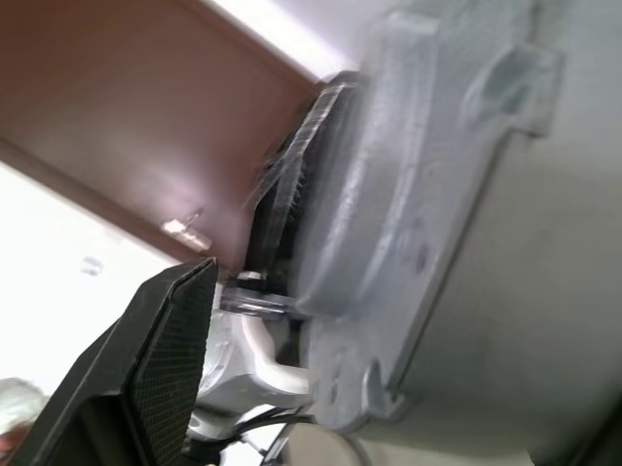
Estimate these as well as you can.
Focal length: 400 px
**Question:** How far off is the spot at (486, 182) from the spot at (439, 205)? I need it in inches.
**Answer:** 0.3 inches.

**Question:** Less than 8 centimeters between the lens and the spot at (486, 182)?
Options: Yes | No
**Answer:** Yes

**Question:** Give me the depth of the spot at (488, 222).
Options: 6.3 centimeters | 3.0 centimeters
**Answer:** 6.3 centimeters

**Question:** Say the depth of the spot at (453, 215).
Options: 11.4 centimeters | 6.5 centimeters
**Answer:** 6.5 centimeters

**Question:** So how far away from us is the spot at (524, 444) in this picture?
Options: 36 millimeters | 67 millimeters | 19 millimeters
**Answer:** 67 millimeters

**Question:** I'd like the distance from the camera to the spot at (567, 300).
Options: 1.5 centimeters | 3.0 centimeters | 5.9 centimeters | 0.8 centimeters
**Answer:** 5.9 centimeters

